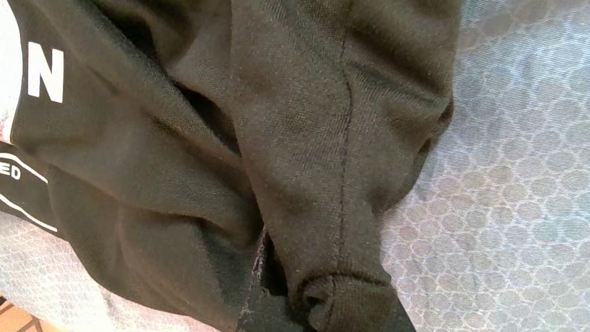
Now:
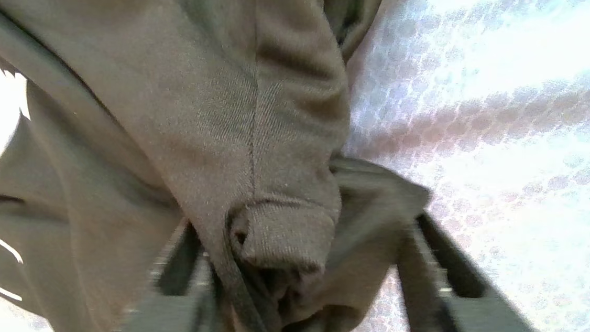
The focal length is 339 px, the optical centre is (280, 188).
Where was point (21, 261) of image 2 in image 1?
[49, 185]
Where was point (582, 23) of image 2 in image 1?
out of view
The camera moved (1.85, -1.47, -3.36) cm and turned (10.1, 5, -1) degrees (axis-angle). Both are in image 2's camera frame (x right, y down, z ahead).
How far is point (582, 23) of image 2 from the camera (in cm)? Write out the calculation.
Match in image 1: out of view, so can't triangulate
Depth ≈ 12.6 cm
